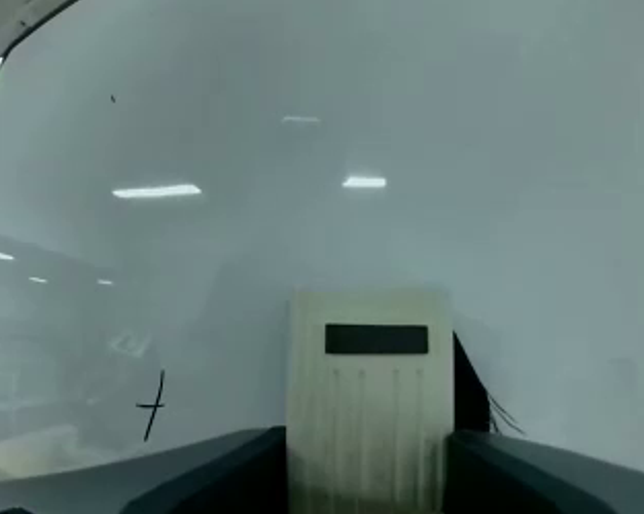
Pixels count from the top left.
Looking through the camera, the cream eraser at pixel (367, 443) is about 9.0 cm away.
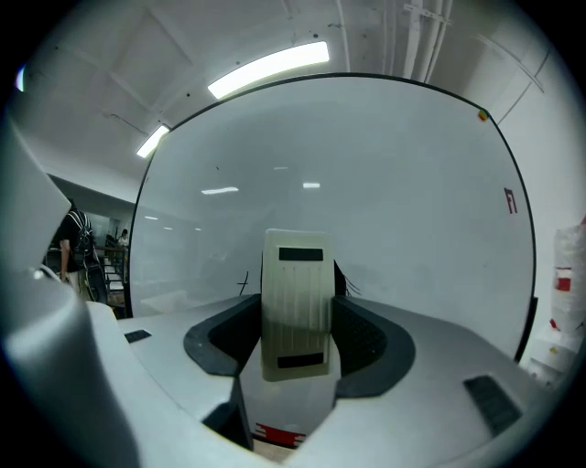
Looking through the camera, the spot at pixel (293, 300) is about 9.3 cm away.
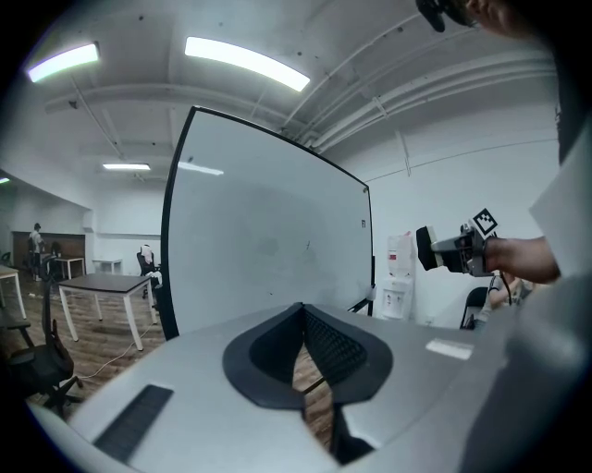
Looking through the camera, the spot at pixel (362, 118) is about 142.9 cm away.
